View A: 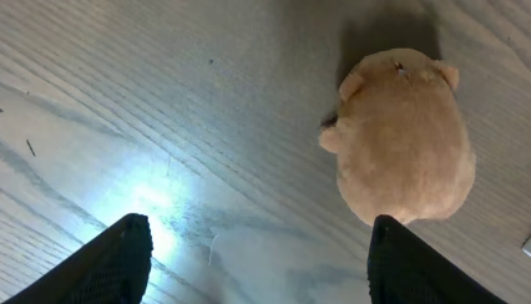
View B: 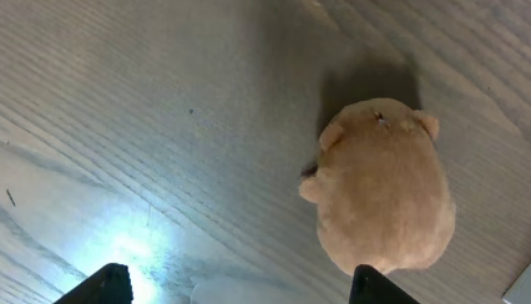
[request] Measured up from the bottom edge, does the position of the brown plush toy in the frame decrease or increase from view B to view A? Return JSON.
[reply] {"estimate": "increase"}
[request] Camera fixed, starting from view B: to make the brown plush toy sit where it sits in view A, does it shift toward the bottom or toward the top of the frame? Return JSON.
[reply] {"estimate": "toward the top"}
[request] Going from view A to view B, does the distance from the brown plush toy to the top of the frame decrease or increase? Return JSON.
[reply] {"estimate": "increase"}
